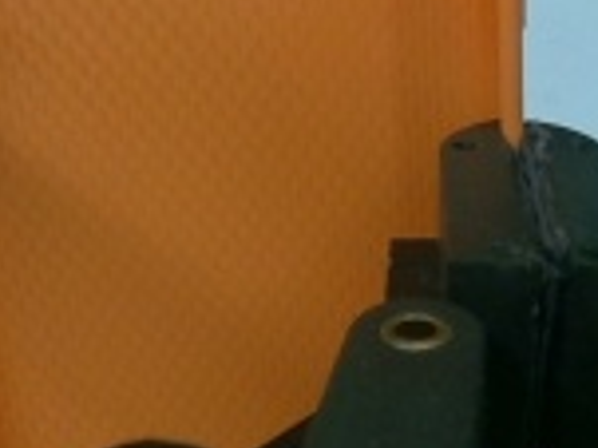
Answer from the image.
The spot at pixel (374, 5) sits 10.9 cm from the camera.
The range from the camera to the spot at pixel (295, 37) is 11.4 cm.
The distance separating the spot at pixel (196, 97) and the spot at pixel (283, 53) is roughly 1.3 cm.
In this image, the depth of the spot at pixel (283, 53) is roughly 11.5 cm.
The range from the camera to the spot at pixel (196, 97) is 11.6 cm.
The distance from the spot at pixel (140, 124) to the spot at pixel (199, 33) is 1.4 cm.
